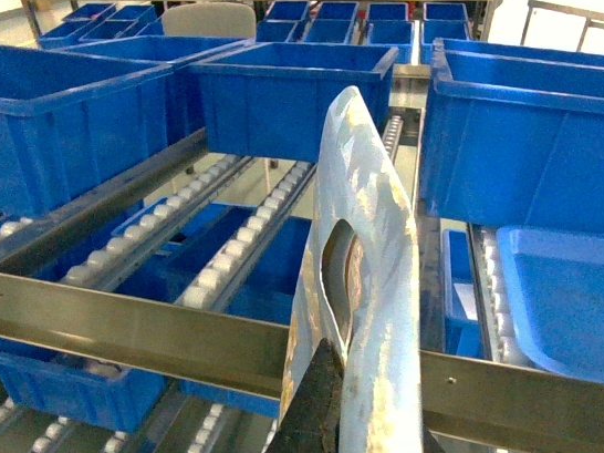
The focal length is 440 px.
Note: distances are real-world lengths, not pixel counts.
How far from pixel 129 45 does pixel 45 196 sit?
0.62 metres

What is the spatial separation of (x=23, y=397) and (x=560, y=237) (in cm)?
104.5

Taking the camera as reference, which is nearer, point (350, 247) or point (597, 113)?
point (350, 247)

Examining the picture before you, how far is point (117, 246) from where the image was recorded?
1.866 feet

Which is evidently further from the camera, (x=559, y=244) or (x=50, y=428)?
(x=50, y=428)

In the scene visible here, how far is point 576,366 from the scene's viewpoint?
0.39 m

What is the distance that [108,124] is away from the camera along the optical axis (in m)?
0.68

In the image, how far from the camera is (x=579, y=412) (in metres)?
0.34

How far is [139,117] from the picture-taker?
74.4 centimetres

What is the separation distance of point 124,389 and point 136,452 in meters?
0.16

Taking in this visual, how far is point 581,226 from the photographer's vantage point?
50.0 cm

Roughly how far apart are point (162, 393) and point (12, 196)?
21.53 inches

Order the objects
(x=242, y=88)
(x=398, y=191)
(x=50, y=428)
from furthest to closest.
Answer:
1. (x=50, y=428)
2. (x=242, y=88)
3. (x=398, y=191)

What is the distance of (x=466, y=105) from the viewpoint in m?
0.47

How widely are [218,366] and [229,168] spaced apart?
1.613ft

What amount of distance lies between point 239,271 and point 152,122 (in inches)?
14.73

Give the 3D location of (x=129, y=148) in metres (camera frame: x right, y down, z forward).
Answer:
(-0.287, -0.129, 0.743)

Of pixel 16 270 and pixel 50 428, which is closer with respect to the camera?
pixel 16 270

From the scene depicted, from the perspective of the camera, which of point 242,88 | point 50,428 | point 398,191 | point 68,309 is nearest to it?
point 398,191

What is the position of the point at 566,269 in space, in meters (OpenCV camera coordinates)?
(0.305, 0.050, 0.507)

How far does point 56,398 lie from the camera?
0.88 meters

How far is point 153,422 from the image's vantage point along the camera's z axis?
36.72 inches

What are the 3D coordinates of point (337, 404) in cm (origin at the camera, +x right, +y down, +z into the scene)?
(0.6, 3.1, 7.5)
